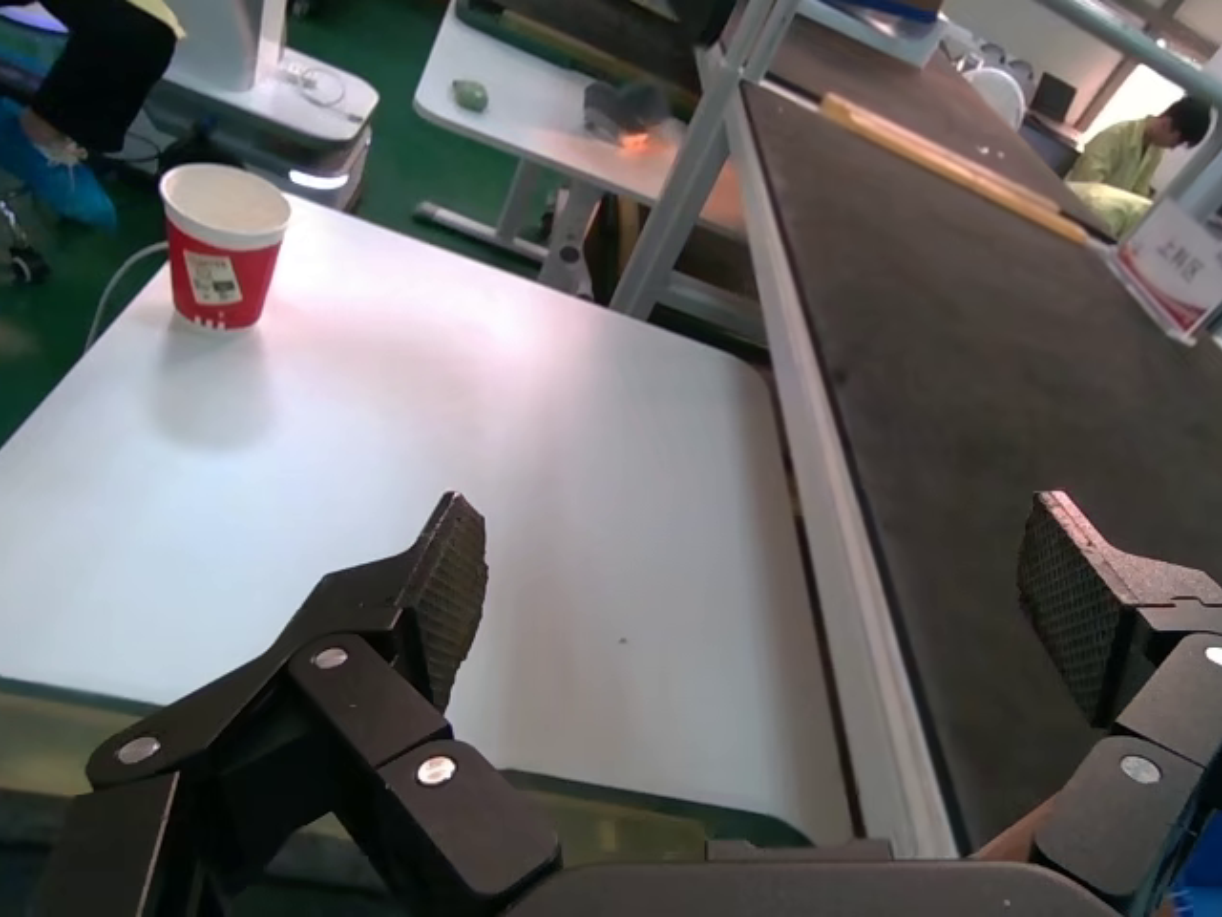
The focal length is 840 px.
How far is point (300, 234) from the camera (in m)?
0.773
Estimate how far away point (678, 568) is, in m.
0.658
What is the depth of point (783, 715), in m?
0.599
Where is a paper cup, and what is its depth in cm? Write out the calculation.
Location: (226, 205)
Edge pixels: (224, 167), (224, 329)
Apparent size = 329 - 167 = 162 px
Real size ≈ 12.0 cm
Depth = focal length · real size / apparent size = 840 · 12.0 / 162 = 62.2 cm
